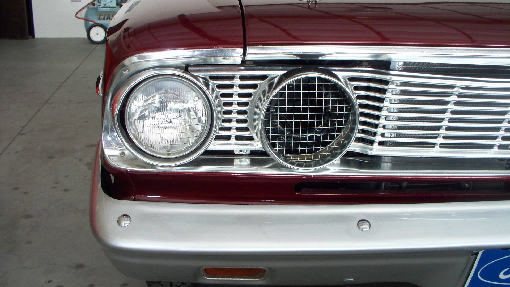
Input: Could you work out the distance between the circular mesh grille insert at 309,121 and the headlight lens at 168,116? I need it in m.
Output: I'd say 0.230m.
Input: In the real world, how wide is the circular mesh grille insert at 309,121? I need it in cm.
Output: Probably around 15.2cm.
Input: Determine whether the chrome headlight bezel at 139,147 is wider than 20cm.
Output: No.
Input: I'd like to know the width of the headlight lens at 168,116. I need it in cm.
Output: About 13.5cm across.
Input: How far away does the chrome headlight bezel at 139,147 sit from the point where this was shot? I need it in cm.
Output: About 99.0cm from the camera.
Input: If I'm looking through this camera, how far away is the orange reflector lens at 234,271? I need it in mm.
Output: 1006mm.
